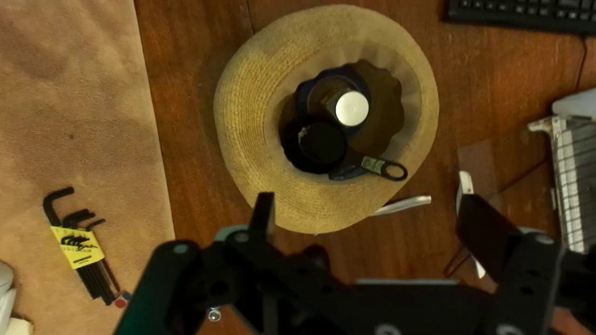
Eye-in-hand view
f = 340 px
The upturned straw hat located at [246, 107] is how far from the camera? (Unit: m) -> Roughly 0.412 m
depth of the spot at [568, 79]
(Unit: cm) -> Roughly 54.7 cm
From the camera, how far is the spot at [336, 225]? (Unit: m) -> Roughly 0.434 m
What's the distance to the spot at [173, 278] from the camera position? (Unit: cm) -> Roughly 9.4 cm
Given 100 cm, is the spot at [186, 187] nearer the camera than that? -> Yes
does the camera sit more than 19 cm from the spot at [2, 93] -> Yes
